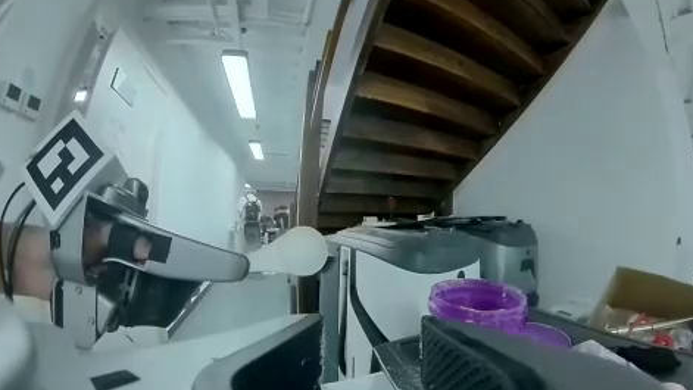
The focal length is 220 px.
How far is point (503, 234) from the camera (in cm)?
109.9
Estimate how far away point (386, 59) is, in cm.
102.6
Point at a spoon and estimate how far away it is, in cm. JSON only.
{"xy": [289, 252], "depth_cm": 20.3}
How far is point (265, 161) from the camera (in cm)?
441.3
